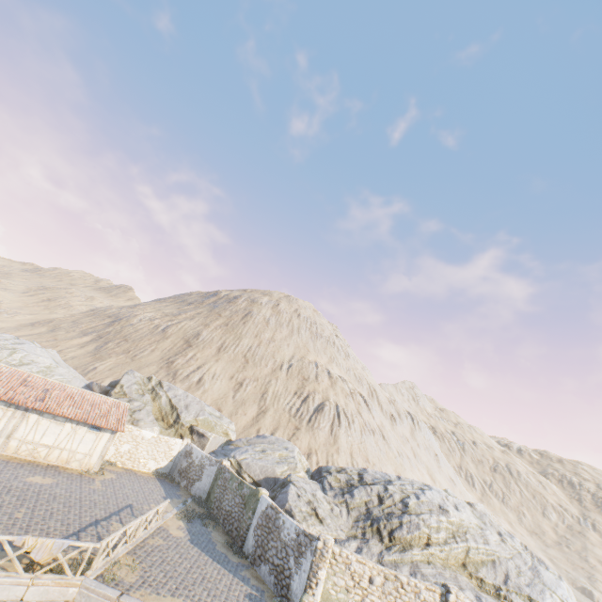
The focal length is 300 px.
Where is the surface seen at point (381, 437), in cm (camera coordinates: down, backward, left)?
(2714, -5969, -1595)

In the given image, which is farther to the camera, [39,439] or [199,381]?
[199,381]

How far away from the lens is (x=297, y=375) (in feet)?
216

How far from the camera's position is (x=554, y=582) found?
18.7m

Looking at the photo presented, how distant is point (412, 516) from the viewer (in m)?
20.3

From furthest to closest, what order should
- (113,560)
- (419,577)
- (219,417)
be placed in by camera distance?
(219,417), (419,577), (113,560)

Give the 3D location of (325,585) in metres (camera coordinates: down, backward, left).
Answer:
(12.62, -13.35, -1.11)

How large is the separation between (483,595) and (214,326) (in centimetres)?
6728

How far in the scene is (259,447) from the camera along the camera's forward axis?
90.3 ft

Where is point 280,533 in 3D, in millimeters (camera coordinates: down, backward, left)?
(12266, -15859, 1066)

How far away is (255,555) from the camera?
1644 centimetres

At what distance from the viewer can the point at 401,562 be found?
671 inches

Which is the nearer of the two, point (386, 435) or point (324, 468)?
point (324, 468)

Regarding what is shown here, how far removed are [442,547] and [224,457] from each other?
17118 mm

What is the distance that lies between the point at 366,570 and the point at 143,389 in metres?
27.9

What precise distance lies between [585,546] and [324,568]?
112 metres

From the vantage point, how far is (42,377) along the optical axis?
2242cm

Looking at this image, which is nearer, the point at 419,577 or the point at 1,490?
the point at 1,490

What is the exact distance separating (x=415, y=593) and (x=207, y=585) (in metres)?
9.19

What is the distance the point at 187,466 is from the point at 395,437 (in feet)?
172

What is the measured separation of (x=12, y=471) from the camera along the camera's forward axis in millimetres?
16922

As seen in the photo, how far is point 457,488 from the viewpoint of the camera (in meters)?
68.9

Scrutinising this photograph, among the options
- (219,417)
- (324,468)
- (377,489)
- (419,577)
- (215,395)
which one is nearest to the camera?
(419,577)
